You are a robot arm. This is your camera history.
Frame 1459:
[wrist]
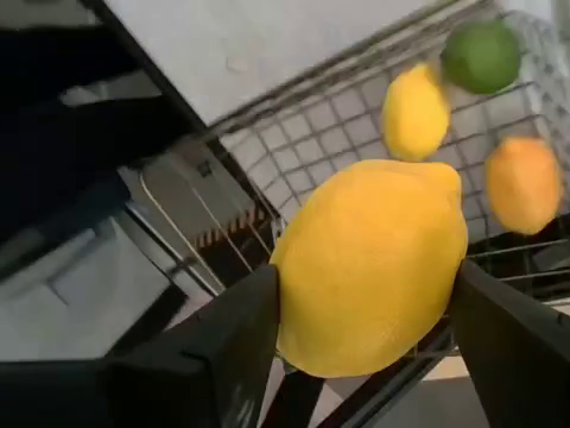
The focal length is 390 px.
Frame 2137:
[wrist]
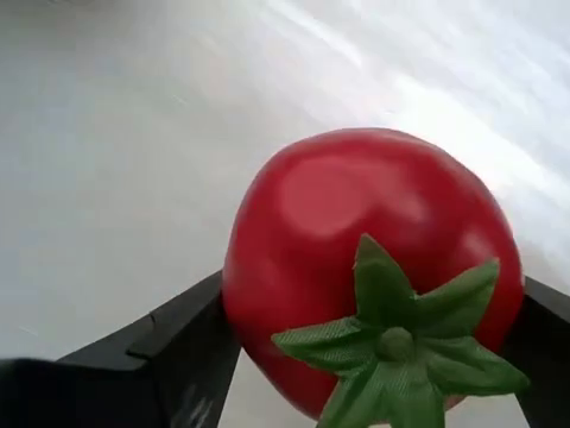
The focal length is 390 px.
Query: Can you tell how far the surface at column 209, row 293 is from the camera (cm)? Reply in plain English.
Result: In this image, the depth of the surface at column 209, row 293 is roughly 8.7 centimeters.
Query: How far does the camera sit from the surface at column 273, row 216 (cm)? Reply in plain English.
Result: Judging by eye, the surface at column 273, row 216 is 7.8 centimeters from the camera.
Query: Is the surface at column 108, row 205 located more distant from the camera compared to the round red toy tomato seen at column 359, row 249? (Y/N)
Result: Y
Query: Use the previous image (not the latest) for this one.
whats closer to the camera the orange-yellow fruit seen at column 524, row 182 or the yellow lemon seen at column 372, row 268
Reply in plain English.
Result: Of the yellow lemon seen at column 372, row 268 and the orange-yellow fruit seen at column 524, row 182, the one nearer the lens is the yellow lemon.
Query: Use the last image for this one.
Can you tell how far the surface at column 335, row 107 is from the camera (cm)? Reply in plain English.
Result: Along the camera's viewing axis, the surface at column 335, row 107 is 20.6 centimeters out.
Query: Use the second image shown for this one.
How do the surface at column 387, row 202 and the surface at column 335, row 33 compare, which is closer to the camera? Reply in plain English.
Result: Comparing the surface at column 387, row 202 with the surface at column 335, row 33, the nearer to the camera is the surface at column 387, row 202.
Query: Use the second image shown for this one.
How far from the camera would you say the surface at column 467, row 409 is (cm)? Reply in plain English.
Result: The range from the camera to the surface at column 467, row 409 is 17.0 centimeters.
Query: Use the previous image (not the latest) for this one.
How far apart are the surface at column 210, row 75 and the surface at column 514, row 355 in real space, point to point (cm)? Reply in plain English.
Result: The surface at column 210, row 75 and the surface at column 514, row 355 are 36.3 centimeters apart.
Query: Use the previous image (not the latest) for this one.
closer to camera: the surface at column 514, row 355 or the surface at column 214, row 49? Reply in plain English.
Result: Of the two, the surface at column 514, row 355 and the surface at column 214, row 49, the one nearest the camera is the surface at column 514, row 355.
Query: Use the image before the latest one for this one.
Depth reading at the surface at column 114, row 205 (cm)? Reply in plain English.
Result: Along the camera's viewing axis, the surface at column 114, row 205 is 104.6 centimeters out.
